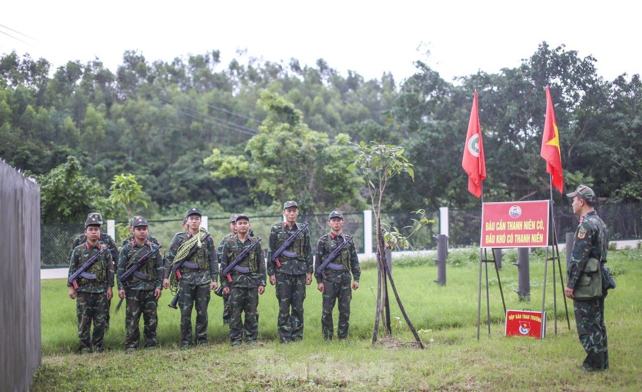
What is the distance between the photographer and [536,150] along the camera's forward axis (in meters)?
19.8

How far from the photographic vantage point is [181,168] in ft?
116

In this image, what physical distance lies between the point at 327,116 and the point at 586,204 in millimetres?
34352

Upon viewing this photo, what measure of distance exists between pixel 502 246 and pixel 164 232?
1158cm

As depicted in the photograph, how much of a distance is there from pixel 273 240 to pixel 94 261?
8.36 ft

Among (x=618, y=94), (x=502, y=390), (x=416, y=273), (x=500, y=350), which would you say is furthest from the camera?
(x=618, y=94)

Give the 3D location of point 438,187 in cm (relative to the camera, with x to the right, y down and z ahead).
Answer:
(451, -33, 2284)

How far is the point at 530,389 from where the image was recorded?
5.71 metres

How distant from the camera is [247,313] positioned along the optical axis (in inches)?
341

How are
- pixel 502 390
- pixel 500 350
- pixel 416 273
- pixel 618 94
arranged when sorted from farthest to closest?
pixel 618 94 → pixel 416 273 → pixel 500 350 → pixel 502 390

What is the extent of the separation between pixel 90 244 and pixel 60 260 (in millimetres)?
6227

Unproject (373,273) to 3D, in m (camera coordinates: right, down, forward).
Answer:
(1.23, 1.82, 14.09)

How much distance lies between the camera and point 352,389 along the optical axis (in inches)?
235

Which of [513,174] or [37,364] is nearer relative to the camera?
[37,364]

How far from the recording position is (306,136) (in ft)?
77.8

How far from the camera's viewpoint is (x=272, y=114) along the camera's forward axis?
2467 cm

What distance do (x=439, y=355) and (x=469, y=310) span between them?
287 centimetres

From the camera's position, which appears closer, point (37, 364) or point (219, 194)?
point (37, 364)

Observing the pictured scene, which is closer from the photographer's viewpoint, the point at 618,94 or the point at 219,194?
the point at 618,94

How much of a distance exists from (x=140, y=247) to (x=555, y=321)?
229 inches

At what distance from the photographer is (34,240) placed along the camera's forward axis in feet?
23.3

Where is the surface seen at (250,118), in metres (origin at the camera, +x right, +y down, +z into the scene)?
(-4.74, -5.20, 40.19)

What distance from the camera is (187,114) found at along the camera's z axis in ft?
127
